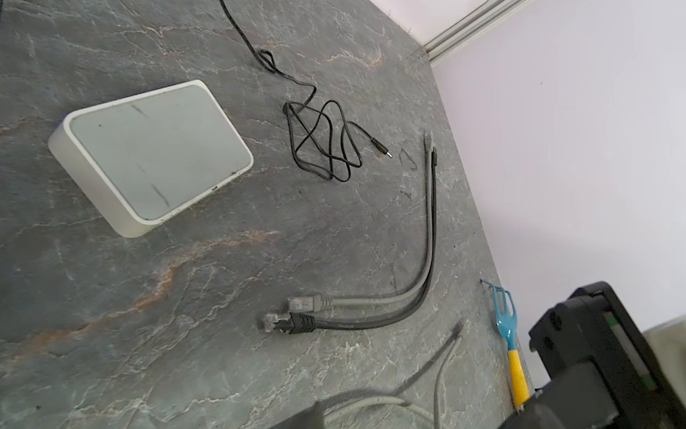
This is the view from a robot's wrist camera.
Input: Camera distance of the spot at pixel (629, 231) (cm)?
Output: 62.8
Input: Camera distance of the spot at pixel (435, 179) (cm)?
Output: 63.7
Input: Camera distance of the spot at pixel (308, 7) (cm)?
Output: 51.7
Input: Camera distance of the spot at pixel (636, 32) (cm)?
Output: 63.3
